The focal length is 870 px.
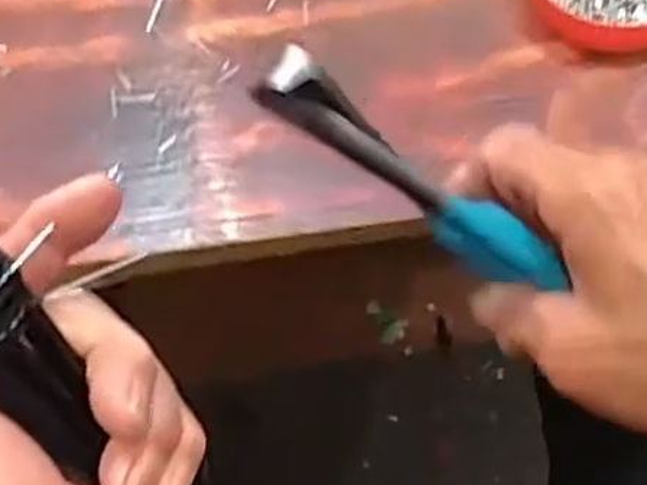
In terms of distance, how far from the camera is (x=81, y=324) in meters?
0.253

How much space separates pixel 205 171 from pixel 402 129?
8.4 cm

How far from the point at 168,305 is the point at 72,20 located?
1.985ft

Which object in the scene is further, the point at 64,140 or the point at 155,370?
the point at 64,140

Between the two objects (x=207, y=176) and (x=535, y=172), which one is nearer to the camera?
(x=535, y=172)

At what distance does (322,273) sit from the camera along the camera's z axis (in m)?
1.023

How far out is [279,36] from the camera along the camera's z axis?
0.403m

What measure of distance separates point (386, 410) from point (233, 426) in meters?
0.179

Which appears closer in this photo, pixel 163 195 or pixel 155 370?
pixel 155 370

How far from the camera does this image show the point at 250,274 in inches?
39.92

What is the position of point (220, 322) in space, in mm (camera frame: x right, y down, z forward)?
(-115, 92, 1016)

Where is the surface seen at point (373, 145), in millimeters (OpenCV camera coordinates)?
(15, -28, 261)

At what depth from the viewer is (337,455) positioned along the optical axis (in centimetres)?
103.0

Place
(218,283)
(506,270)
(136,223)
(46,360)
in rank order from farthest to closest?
(218,283)
(136,223)
(506,270)
(46,360)

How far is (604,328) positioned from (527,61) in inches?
6.88

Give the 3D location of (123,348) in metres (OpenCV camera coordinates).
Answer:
(-0.054, 0.029, 0.246)

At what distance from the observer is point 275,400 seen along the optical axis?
3.385 feet

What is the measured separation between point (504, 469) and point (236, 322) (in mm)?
353

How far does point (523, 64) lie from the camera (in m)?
0.376

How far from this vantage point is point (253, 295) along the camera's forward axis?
1018mm

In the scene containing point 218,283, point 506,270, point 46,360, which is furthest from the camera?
point 218,283

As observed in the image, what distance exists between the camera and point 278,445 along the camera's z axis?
1.030m

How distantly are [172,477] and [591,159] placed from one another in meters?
0.153
